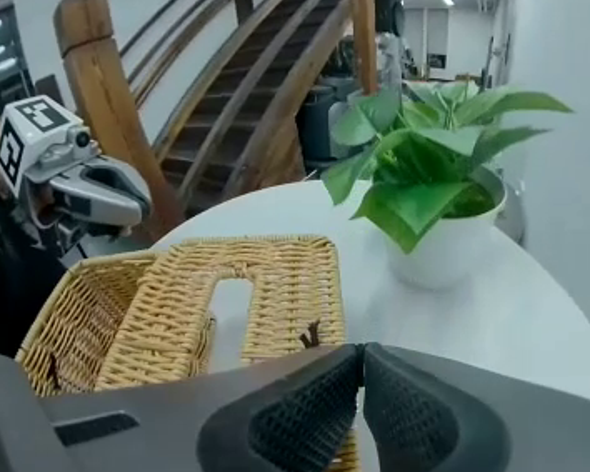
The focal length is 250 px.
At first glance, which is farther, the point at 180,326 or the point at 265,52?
the point at 265,52

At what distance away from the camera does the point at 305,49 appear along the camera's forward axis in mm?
1537

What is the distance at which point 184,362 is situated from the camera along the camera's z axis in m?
0.142

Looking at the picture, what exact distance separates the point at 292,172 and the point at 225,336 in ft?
5.402

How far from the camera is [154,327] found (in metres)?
0.156

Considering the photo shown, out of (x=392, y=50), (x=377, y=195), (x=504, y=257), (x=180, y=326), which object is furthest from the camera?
(x=392, y=50)

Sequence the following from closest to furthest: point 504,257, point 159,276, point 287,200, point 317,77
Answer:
point 159,276 → point 504,257 → point 287,200 → point 317,77

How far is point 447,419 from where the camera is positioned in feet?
0.160

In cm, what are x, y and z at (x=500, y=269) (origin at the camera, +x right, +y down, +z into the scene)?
(20.9, 3.9, 20.6)

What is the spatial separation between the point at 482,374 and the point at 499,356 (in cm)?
14.1

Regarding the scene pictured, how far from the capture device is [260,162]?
1.520 meters

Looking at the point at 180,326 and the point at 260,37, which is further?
the point at 260,37

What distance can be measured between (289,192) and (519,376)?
379 mm

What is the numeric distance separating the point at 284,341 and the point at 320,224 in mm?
219

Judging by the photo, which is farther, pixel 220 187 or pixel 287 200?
pixel 220 187

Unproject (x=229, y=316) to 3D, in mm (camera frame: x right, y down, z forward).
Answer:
(-69, 81, 261)

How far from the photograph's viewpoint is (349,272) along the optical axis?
0.870 ft

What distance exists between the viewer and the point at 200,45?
7.431 feet

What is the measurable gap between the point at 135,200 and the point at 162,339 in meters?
0.144

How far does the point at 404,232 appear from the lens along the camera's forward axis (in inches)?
4.61

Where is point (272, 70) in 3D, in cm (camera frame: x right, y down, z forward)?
(-20.4, -113.4, 159.7)

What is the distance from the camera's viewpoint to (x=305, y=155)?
6.398 feet

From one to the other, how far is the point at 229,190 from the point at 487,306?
1350 mm
